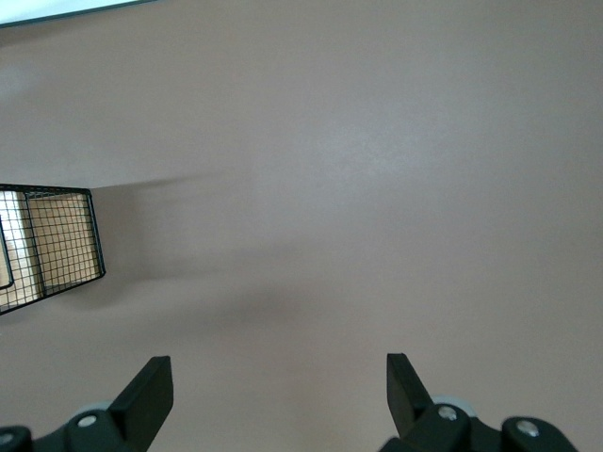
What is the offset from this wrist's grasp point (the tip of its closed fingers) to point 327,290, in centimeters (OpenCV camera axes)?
(5.2, 5.1, 47.7)

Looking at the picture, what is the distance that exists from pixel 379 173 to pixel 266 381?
16.67 inches

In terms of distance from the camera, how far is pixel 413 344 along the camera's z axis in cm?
64.4

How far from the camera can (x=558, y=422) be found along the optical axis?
0.647 metres

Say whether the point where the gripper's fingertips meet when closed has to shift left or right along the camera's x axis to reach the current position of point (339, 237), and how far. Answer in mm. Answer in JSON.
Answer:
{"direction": "right", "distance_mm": 72}

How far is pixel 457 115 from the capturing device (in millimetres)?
602

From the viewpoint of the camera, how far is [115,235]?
2.121ft

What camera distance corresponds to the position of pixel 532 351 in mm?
636

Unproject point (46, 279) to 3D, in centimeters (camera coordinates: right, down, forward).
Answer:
(-38.0, 7.6, 53.3)

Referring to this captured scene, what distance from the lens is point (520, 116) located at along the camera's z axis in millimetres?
597

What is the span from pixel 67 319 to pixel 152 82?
1.496ft

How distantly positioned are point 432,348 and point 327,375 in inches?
7.63

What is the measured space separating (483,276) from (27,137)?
833 millimetres

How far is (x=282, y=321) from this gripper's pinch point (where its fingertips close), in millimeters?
499

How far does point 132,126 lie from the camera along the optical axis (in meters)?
0.626

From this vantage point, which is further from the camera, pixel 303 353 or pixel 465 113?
pixel 303 353

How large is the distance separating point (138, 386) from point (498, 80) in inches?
26.41

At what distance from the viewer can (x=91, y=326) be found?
0.665m

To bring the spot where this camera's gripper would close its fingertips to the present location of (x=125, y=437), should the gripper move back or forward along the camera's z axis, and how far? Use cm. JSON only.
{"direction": "back", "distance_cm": 5.1}

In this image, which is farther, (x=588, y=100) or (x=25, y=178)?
(x=25, y=178)

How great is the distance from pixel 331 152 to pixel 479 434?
21.61 inches

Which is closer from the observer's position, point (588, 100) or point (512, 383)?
point (588, 100)

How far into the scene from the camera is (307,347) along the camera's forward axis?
0.653m

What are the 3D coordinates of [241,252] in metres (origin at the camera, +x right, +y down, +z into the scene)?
(-0.109, 0.044, 0.640)

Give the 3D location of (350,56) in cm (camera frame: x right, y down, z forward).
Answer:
(7.8, -28.2, 59.9)
